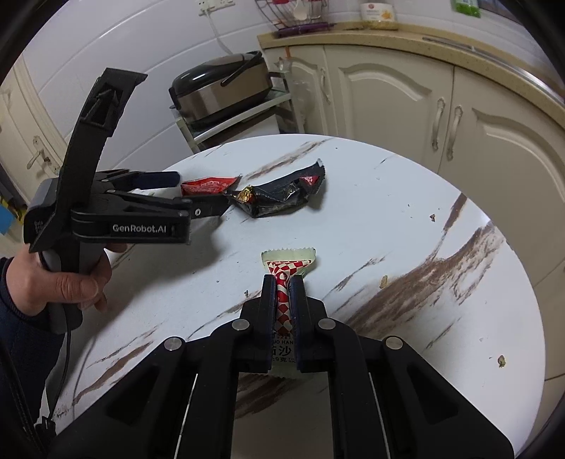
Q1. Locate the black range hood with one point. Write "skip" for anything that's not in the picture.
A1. skip

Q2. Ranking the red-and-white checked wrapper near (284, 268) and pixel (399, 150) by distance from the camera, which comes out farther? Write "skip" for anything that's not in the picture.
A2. Pixel (399, 150)

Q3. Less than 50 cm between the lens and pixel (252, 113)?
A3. No

